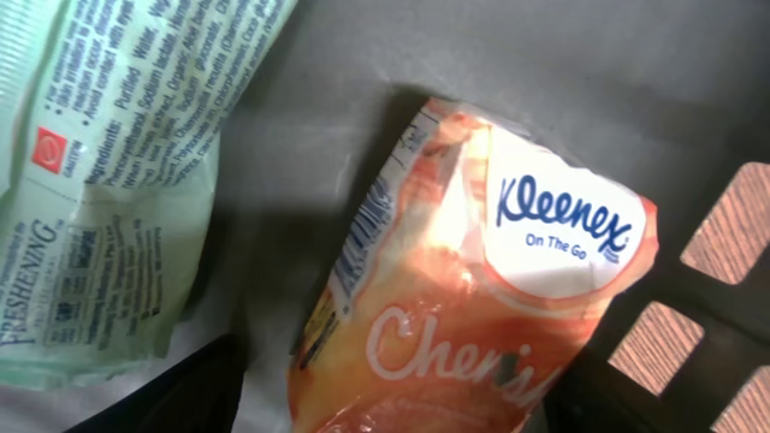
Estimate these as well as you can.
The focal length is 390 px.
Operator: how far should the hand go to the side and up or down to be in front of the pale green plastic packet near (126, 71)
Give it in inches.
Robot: Aligning the claw with the pale green plastic packet near (126, 71) in the tool frame takes 1.4 in left and 2.6 in up.
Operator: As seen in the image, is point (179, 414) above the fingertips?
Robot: No.
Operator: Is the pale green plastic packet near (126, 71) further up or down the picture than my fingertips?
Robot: In the picture, the pale green plastic packet near (126, 71) appears further up.
